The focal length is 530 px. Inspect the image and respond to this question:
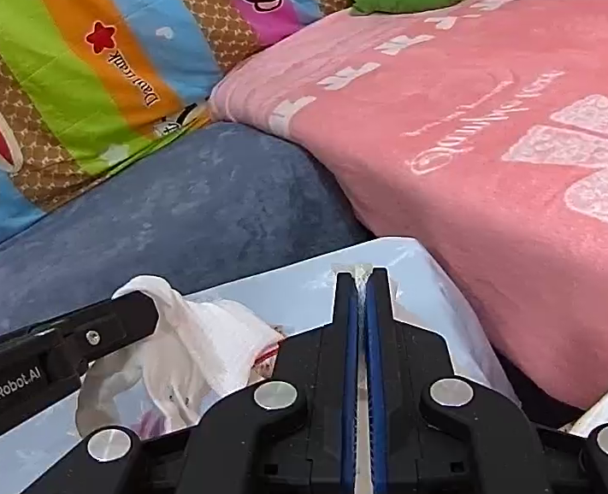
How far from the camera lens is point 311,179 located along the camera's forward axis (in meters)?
0.91

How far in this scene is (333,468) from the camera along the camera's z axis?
0.248 feet

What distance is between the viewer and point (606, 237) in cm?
41.6

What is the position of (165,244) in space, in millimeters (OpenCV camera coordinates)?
(-224, 1, 841)

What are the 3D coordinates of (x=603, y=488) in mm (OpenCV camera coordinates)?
(41, 36, 61)

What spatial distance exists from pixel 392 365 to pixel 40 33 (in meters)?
1.05

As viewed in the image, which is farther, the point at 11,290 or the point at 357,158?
the point at 11,290

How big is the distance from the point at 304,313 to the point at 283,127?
1.516 feet

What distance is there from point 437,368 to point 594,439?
0.03 metres

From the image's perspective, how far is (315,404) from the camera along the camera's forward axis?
89mm

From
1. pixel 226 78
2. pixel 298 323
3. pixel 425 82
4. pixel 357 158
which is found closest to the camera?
pixel 298 323

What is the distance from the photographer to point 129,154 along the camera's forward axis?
1129 mm

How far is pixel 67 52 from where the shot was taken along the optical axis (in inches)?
37.05

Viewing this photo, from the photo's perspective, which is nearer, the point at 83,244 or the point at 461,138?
the point at 461,138

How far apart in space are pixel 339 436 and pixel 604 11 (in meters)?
1.01

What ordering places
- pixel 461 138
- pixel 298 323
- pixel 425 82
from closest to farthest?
pixel 298 323 < pixel 461 138 < pixel 425 82

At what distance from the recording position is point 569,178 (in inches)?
19.18

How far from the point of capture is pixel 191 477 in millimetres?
70

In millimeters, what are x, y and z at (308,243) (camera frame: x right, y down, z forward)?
(8, -7, 944)

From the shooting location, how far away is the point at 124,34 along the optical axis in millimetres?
993

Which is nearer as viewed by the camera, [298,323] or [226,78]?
[298,323]

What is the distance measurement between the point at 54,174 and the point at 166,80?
322mm

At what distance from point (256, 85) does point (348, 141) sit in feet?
1.35
